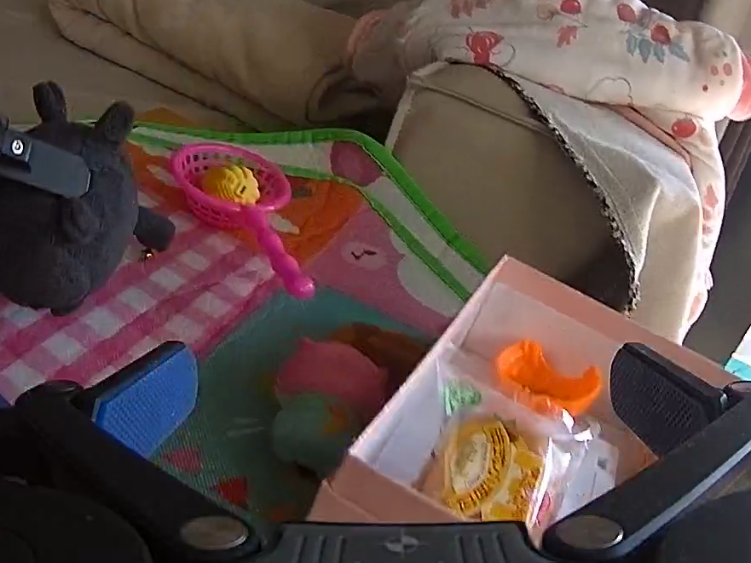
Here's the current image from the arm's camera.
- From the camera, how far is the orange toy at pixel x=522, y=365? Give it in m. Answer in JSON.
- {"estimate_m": 0.347}
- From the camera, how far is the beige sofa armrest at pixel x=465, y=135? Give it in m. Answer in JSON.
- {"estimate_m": 0.477}
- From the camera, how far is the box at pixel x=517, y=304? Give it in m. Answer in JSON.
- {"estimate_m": 0.354}
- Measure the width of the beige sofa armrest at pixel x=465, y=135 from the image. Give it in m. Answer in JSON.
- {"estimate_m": 0.103}
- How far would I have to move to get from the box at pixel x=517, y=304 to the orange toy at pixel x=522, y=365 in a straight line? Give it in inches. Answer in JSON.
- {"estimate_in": 1.4}
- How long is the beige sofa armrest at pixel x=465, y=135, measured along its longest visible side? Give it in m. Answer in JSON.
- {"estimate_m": 0.197}
